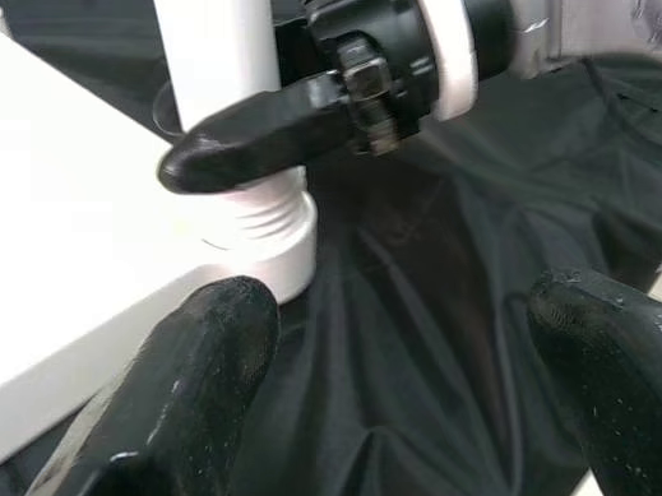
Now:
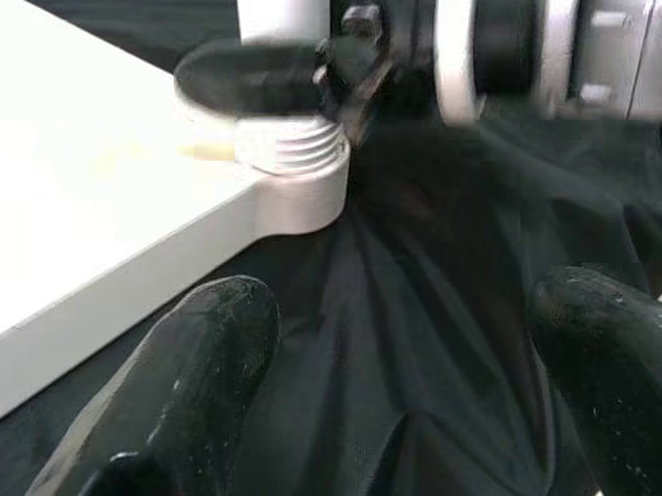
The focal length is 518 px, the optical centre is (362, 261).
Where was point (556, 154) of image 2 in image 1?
[527, 165]
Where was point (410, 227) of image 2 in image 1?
[381, 244]
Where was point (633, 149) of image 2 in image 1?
[603, 156]
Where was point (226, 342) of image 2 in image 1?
on the gripper
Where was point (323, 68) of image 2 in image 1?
moved
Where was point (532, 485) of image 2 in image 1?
[497, 495]
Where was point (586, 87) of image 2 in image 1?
moved
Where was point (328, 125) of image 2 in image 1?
moved
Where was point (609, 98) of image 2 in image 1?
moved
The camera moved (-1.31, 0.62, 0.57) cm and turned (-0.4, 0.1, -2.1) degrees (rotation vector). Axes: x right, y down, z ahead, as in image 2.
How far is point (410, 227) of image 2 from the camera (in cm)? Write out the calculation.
Same point in image 1: (381, 244)
Lens distortion: small
Corrected for the turn = (381, 244) rotated by (0.4, -0.1, 2.1) degrees = (381, 241)
Parallax in x = 381 - 410 = -29 px
Pixels from centre = 381 - 362 = 19 px
Depth = (focal length * move right - pixels from centre * move ahead) / parallax = (518 * (-1.31) - 19 * 0.57) / (-29) = (-678.58 - 10.83) / (-29) = -689.41 / (-29) = 23.8 cm
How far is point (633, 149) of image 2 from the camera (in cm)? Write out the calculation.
Same point in image 1: (603, 156)
Lens distortion: small
Corrected for the turn = (603, 156) rotated by (0.4, -0.1, 2.1) degrees = (606, 161)
Parallax in x = 606 - 633 = -27 px
Pixels from centre = 606 - 362 = 244 px
Depth = (focal length * move right - pixels from centre * move ahead) / parallax = (518 * (-1.31) - 244 * 0.57) / (-27) = (-678.58 - 139.08) / (-27) = -817.66 / (-27) = 30.3 cm
